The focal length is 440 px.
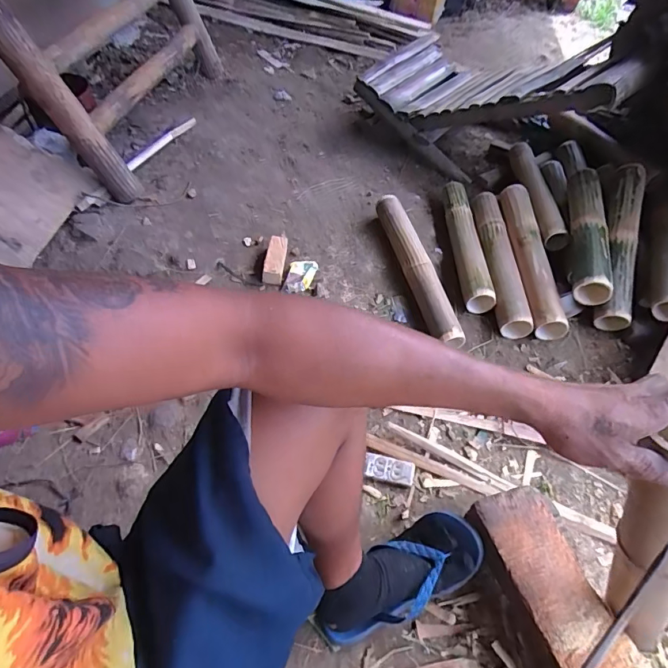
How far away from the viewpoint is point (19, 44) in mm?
964

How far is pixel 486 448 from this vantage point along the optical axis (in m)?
0.85

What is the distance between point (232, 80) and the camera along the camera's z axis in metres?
1.91

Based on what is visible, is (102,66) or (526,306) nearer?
(526,306)

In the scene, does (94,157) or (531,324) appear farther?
(94,157)

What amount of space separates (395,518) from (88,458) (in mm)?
564

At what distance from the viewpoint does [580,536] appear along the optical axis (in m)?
0.74

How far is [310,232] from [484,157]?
781 millimetres

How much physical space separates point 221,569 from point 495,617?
489mm

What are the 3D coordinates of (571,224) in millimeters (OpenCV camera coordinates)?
(607, -280, 1128)

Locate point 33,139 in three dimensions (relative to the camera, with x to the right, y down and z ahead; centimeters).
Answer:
(-81.8, -52.8, 119.9)

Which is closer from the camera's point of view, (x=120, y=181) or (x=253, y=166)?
(x=120, y=181)

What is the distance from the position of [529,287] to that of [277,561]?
2.880ft

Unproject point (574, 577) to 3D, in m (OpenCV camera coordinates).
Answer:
(0.328, 0.332, 0.601)

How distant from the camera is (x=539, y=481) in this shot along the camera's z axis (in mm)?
806

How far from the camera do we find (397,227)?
1174mm

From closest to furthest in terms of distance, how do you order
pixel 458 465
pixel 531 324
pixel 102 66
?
pixel 458 465 → pixel 531 324 → pixel 102 66

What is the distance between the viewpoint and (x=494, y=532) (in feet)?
2.05

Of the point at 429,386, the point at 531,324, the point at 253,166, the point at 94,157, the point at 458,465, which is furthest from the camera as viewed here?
the point at 253,166

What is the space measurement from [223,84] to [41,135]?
37.63 inches

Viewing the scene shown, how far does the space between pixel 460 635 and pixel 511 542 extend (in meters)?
0.16

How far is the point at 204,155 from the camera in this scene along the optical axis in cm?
144.9

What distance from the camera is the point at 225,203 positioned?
129.1 centimetres
